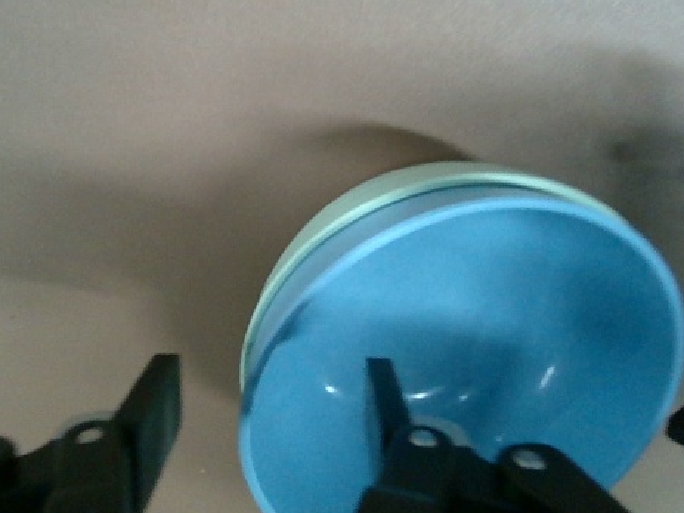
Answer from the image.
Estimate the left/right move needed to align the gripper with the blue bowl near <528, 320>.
Right: 8.9 cm.
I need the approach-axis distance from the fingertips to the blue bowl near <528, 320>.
Approx. 4.1 cm.
